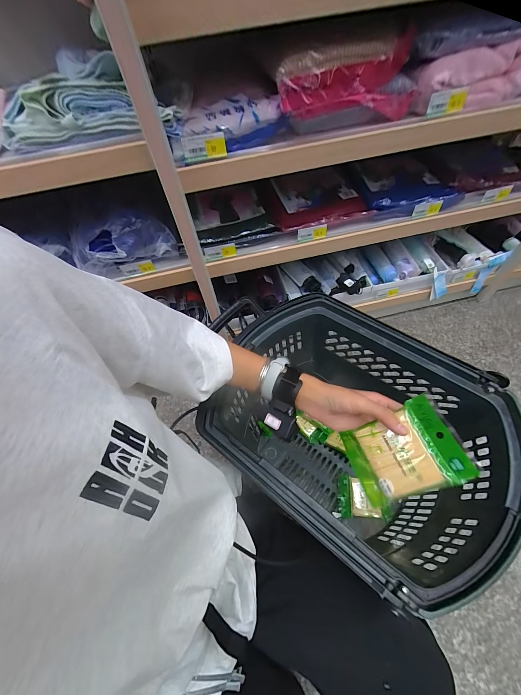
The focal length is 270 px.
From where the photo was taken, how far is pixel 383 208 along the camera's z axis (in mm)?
715

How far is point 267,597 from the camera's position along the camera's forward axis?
36.9cm

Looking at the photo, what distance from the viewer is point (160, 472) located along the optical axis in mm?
204

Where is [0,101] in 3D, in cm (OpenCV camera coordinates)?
(-46.0, -43.1, 51.2)

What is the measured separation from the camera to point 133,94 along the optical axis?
38.2cm

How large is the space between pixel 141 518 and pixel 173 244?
2.066 feet

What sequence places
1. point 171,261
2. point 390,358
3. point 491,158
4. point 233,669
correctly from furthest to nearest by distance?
point 491,158 → point 171,261 → point 390,358 → point 233,669

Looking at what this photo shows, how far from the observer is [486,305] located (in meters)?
0.957

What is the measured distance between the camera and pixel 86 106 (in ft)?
1.464

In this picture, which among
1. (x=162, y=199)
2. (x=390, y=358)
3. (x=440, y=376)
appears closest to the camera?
(x=440, y=376)

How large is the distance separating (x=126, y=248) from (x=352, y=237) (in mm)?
561

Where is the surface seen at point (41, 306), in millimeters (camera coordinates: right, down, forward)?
(-129, -23, 164)

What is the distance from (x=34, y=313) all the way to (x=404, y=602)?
18.18 inches

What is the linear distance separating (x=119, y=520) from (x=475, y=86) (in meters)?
0.851

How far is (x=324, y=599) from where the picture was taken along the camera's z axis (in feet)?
1.183

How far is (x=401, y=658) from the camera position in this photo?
1.060ft

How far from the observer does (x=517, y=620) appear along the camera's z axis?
53.0cm

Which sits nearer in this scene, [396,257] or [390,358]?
[390,358]

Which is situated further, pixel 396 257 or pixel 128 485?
pixel 396 257

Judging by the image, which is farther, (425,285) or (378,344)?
(425,285)

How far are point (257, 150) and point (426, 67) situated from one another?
34.5cm

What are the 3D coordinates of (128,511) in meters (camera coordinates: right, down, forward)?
(-0.087, 0.109, 0.176)

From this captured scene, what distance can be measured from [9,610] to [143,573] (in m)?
0.094
